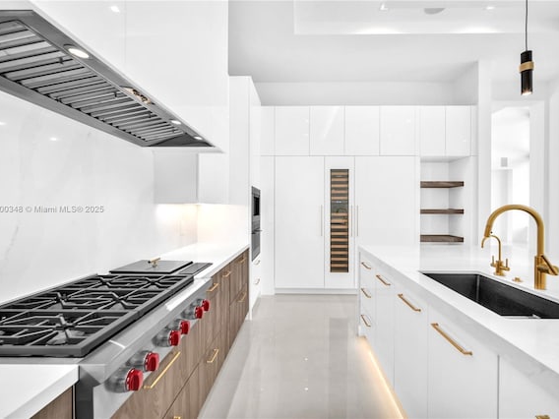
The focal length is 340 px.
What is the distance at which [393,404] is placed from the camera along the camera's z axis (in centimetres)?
198

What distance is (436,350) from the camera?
50.0 inches

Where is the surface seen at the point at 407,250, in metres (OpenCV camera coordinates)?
(1.00, 0.32, 2.60)

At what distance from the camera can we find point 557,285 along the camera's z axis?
139 centimetres

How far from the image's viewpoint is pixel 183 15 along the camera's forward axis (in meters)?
1.54

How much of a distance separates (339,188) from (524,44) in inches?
105

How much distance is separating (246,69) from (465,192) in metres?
3.38

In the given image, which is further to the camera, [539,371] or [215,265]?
[215,265]

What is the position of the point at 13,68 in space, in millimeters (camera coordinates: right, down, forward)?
(-814, -432, 1072)

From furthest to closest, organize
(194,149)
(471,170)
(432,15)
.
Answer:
(471,170)
(432,15)
(194,149)

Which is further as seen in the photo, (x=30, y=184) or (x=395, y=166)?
(x=395, y=166)

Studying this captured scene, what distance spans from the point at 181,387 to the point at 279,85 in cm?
452

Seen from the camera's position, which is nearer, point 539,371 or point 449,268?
point 539,371

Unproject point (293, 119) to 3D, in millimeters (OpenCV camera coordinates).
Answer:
(195, -1200, 4523)

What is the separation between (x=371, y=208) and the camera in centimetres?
449

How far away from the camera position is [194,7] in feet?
5.43

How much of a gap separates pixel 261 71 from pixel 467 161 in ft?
9.97

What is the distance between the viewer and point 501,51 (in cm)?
401

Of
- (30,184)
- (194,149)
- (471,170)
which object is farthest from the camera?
(471,170)

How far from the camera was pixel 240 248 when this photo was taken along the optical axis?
3.10 meters

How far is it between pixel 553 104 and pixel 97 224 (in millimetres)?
5978

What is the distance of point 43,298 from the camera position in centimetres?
129

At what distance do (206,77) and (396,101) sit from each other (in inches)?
153
